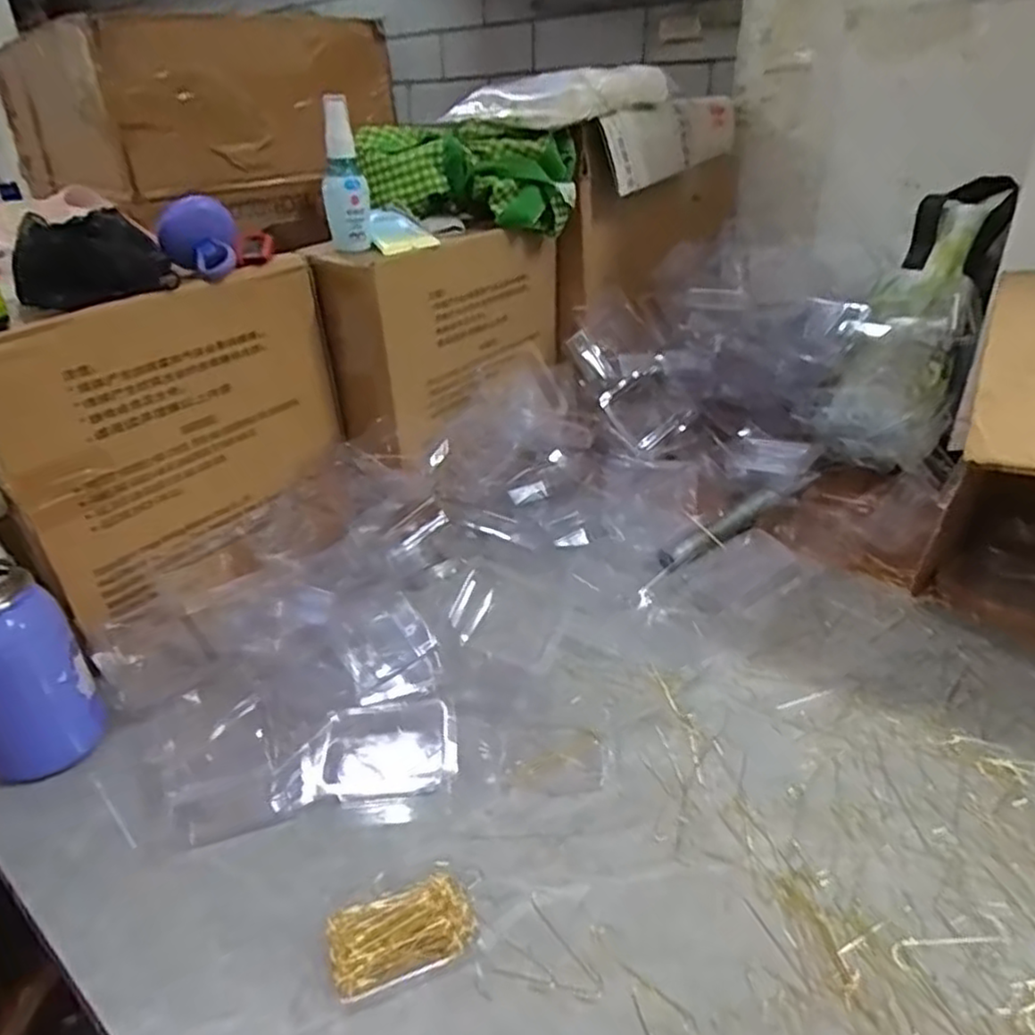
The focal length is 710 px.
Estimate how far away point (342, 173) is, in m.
0.591
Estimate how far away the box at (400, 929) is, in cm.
36.5
